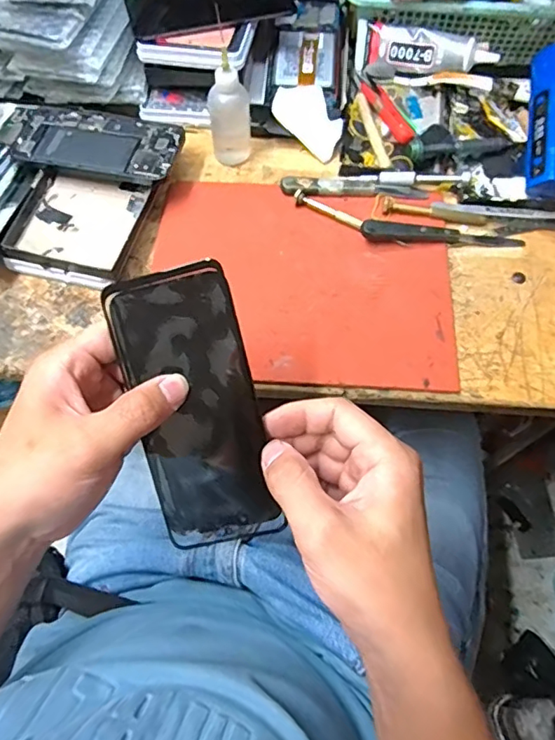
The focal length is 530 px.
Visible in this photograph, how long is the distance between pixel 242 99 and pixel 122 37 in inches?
5.59

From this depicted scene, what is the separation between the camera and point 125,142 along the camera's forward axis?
18.80 inches

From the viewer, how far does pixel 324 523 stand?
246 millimetres

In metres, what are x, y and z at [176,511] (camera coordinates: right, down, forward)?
(-0.059, 0.083, 0.311)

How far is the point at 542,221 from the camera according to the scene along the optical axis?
1.541 feet

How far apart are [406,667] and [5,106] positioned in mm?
572

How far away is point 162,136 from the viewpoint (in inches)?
18.93

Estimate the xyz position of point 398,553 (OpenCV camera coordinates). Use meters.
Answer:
(0.056, 0.085, 0.246)

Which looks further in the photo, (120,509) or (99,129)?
(120,509)

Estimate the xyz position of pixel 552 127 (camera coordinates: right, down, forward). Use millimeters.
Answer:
(235, -207, 457)

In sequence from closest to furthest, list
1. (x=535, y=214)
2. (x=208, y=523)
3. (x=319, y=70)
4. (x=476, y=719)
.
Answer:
(x=476, y=719) < (x=208, y=523) < (x=535, y=214) < (x=319, y=70)

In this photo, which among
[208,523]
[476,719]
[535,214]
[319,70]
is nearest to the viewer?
[476,719]

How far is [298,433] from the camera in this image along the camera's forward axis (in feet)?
0.998

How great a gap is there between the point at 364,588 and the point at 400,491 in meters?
0.048

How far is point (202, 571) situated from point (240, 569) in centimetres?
3.4

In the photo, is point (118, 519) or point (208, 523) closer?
point (208, 523)

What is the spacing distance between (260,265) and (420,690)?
0.327m

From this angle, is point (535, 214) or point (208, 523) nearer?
point (208, 523)

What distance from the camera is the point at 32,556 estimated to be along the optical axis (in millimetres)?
294

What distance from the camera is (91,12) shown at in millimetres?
468

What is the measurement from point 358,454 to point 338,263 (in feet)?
0.739

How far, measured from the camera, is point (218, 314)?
0.290 metres

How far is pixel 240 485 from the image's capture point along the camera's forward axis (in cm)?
31.1
